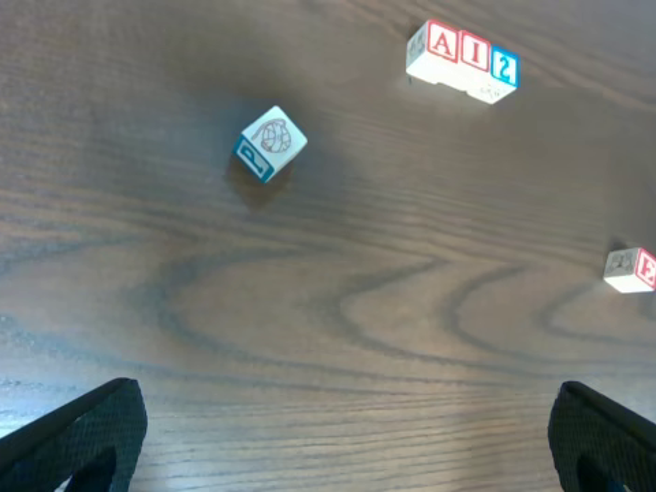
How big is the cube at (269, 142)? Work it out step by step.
Real span ≈ 4.0 cm
Edge pixels: (246, 165), (292, 122)
Span in the image = √((292 - 246)² + (165 - 122)²) = 63 px
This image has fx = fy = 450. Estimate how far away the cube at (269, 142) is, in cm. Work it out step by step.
Depth = focal length · real span / span in the image = 450 · 4.0 / 63 = 28.6 cm
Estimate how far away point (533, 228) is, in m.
0.385
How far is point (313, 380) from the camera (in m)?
0.285
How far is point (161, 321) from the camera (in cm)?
25.4
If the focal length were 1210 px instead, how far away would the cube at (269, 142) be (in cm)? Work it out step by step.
Depth = focal length · real span / span in the image = 1210 · 4.0 / 63 = 76.8 cm
